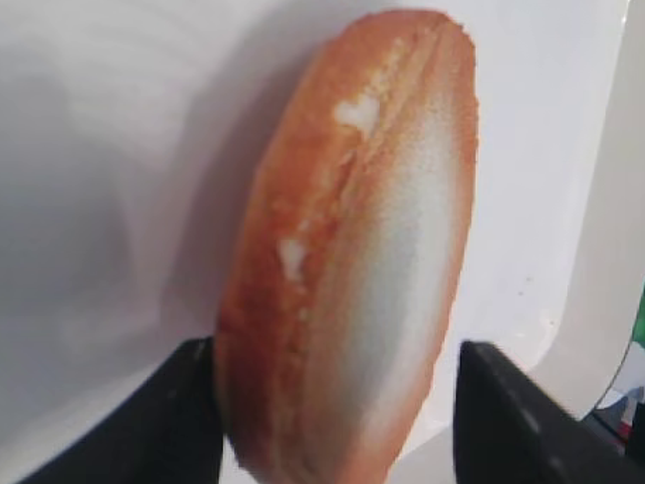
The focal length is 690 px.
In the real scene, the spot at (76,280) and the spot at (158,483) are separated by 5 cm, point to point.
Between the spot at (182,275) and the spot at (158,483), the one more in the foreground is the spot at (158,483).
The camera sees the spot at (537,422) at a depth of 9 cm.
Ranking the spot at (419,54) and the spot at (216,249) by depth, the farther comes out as the spot at (216,249).
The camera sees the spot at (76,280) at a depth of 12 cm.
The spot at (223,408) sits 11 cm from the camera.
